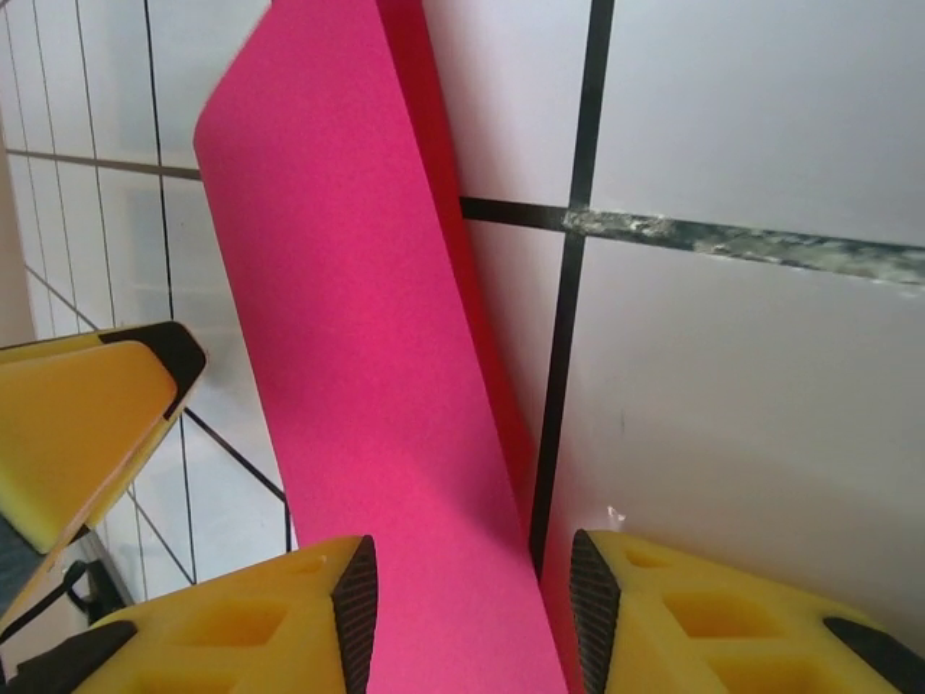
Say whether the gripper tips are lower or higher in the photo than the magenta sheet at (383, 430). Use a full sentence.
The gripper tips are lower in the photo.

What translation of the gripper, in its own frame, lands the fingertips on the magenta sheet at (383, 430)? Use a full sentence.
It needs 0.019 m to the left, 0.003 m up and 0.034 m forward.

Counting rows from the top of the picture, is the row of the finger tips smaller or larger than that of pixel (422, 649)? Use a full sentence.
The row number is smaller for the finger tips.

